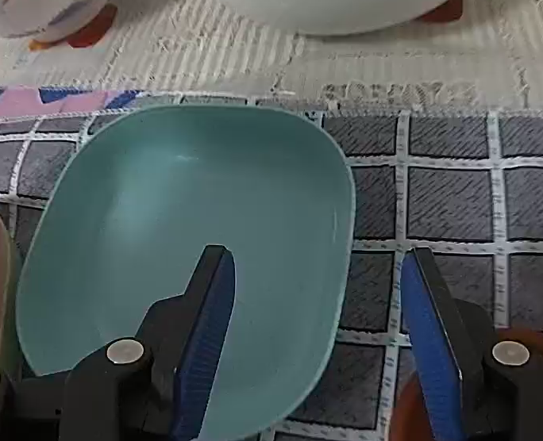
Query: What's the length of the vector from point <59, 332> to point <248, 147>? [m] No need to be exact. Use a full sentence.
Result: The Euclidean distance from point <59, 332> to point <248, 147> measures 0.12 m.
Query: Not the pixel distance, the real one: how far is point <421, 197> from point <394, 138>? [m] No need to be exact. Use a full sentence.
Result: The distance of point <421, 197> from point <394, 138> is about 0.03 m.
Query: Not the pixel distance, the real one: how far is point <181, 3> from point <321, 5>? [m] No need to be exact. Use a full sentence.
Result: The distance separating point <181, 3> and point <321, 5> is roughly 0.15 m.
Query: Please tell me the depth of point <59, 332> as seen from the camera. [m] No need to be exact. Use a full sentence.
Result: Point <59, 332> lies at roughly 0.20 m from the camera.
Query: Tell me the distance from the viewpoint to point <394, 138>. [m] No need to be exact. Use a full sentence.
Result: From the viewpoint of this photo, point <394, 138> is 0.22 m away.
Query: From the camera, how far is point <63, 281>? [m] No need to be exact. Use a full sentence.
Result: Point <63, 281> sits 0.22 m from the camera.
